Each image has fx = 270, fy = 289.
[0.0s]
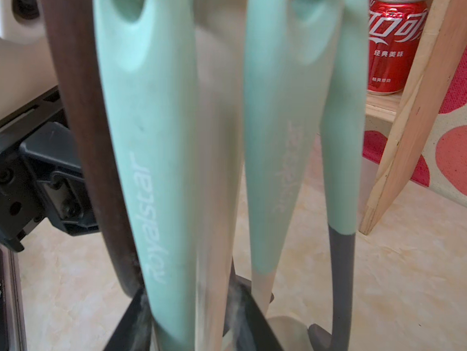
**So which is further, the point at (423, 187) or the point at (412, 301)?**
point at (423, 187)

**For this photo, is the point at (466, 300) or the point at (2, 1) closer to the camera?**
point at (2, 1)

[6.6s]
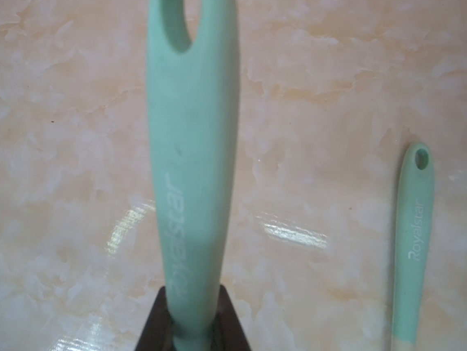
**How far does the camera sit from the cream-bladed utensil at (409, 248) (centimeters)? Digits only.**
20.0

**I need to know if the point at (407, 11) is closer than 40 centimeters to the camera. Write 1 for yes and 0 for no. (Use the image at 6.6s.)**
1

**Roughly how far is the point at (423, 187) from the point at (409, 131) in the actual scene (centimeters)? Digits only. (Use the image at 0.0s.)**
23.4

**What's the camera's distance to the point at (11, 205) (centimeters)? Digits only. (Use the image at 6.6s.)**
20.7

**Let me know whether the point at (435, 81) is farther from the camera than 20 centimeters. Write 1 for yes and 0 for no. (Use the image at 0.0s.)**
1

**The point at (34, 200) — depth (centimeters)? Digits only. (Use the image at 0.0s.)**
12.9

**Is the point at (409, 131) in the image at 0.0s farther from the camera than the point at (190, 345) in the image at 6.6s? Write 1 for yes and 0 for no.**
1

